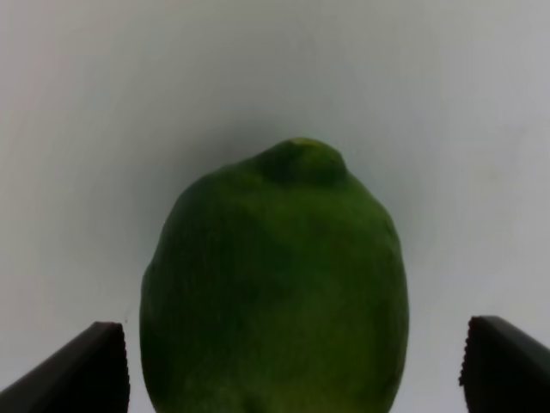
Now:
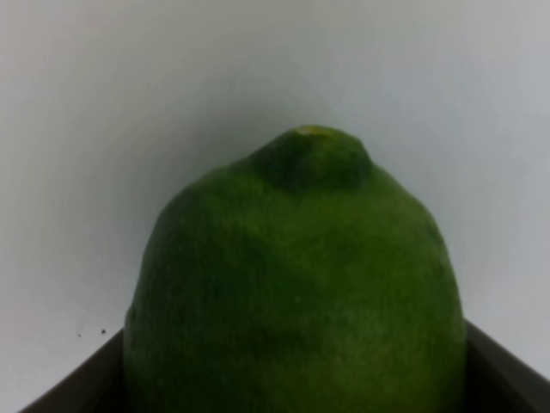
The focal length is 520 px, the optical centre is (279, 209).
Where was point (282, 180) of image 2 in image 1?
moved
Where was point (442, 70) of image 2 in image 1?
[423, 101]
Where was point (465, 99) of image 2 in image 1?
[443, 124]
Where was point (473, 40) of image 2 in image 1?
[447, 76]
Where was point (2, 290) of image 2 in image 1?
[62, 287]
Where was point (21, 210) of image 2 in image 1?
[81, 219]
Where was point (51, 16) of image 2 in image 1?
[111, 64]
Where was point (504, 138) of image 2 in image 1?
[476, 155]
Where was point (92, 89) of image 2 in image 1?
[142, 120]
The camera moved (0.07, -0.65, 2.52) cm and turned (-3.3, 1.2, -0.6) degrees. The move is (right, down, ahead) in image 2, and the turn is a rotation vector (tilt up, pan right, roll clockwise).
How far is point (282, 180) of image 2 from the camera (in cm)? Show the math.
Match in image 1: it moved, so can't triangulate
Depth ≈ 7.8 cm
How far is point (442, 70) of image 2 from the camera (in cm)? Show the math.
Match in image 1: (423, 101)
Lens distortion: small
With the camera's turn undone = (423, 101) rotated by (3.3, -1.2, 0.6) degrees = (415, 72)
Disparity in x = 415 − 442 = -27 px
Pixels from centre = 415 − 279 = 136 px
Depth = (focal length × move right − pixels from centre × move ahead) / disparity = (520 × 0.07 − 136 × 2.52) / (-27) = (36.4 − 342.72) / (-27) = -306.32 / (-27) = 11.3 cm
